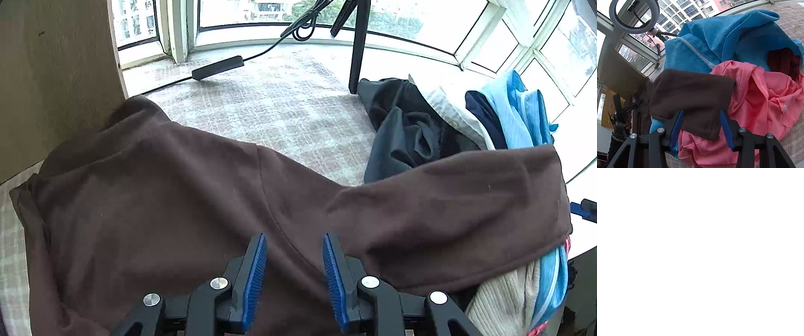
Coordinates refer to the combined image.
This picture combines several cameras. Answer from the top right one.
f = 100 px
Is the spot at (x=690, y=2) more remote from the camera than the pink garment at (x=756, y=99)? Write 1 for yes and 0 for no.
1
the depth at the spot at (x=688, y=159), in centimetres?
17 cm
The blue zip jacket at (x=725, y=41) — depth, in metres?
0.18 m
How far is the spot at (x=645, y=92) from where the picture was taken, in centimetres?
59 cm
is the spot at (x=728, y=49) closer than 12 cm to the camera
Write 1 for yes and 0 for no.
0
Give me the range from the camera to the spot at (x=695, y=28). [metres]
0.22 m
